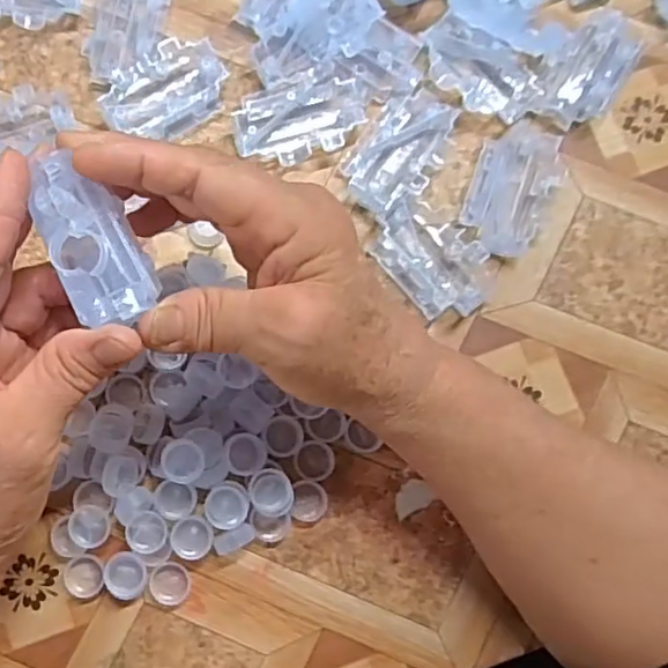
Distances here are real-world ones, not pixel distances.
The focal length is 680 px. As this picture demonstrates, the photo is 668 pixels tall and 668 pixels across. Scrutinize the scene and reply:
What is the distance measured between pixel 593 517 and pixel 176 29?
1.063ft

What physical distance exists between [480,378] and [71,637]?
0.23 meters

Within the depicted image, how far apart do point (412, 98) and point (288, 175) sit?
7.6cm

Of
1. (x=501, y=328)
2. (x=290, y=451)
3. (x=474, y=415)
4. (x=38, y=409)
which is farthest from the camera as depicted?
(x=501, y=328)

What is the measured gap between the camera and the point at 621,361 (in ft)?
1.31

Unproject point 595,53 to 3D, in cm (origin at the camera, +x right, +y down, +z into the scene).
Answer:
(13.3, -15.0, 42.0)

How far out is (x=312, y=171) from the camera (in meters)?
0.39

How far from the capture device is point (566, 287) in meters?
0.40

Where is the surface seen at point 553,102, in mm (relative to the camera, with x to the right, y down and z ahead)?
(111, -124, 413)

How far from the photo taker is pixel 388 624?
34.3 cm

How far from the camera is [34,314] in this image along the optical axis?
0.27 metres

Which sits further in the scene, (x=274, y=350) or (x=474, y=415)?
(x=474, y=415)

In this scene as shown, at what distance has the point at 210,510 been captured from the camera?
322mm

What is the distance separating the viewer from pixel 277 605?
33.3cm

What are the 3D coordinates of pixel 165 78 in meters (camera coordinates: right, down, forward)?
(-0.094, -0.139, 0.370)

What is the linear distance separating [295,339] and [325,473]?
12.9cm

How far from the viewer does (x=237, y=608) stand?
1.074ft

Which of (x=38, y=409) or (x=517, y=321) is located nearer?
(x=38, y=409)

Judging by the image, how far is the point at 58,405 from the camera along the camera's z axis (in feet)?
0.77

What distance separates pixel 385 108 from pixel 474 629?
0.905 feet

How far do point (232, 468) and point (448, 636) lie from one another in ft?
0.44

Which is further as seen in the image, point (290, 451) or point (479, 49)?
point (479, 49)

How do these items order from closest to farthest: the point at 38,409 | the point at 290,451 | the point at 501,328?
the point at 38,409 < the point at 290,451 < the point at 501,328
